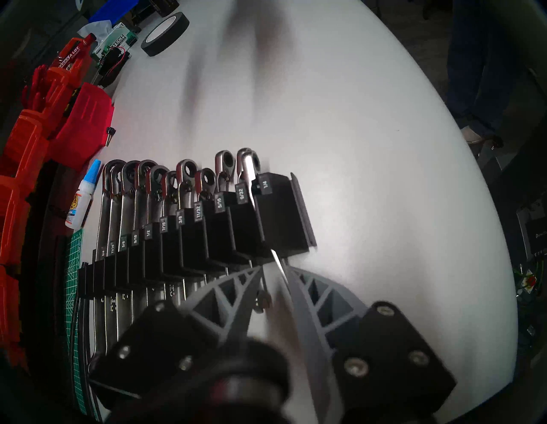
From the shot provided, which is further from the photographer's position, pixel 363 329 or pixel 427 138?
pixel 427 138

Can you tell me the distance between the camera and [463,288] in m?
0.10

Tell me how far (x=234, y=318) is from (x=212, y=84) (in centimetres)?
26.1

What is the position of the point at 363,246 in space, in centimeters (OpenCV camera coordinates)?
(5.6, 2.1, 12.6)

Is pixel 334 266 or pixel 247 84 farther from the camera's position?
pixel 247 84

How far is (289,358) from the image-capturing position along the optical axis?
121 millimetres

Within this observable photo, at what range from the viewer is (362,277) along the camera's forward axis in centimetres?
12.1

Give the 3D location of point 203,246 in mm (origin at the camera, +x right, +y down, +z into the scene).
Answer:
(-44, 22, 132)

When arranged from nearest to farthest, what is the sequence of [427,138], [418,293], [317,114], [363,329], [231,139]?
[363,329], [418,293], [427,138], [317,114], [231,139]

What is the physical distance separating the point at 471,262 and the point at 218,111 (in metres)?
0.25

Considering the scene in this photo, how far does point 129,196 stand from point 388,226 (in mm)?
234

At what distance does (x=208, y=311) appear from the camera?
80mm

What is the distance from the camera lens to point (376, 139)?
5.61 inches

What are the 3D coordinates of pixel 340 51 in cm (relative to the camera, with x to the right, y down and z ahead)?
(6.5, -15.5, 18.0)

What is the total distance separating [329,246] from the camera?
13.3 cm

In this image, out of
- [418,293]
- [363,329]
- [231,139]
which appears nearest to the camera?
[363,329]

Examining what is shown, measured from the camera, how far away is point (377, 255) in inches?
4.78

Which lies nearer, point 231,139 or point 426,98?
point 426,98

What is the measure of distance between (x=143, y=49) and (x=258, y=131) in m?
0.39

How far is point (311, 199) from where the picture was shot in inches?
5.80

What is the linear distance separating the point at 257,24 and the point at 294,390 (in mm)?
394

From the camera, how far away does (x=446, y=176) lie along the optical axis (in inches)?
4.66

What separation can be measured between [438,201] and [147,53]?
538 millimetres
